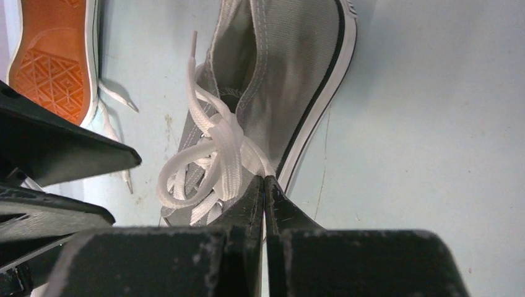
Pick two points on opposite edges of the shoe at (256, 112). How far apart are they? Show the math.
Real size: about 7.7 cm
Edges: (186, 94), (314, 127)
Size in pixels = sqrt((314 - 186)^2 + (127 - 94)^2) = 132 px
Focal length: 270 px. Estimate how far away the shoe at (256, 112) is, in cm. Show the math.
Depth = focal length * real size / size in pixels = 270 * 7.7 / 132 = 15.8 cm
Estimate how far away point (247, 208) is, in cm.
9.5
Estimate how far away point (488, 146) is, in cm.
12.9
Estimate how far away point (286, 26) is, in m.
0.13
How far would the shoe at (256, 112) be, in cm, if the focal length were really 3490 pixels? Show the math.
Depth = focal length * real size / size in pixels = 3490 * 7.7 / 132 = 203.6 cm
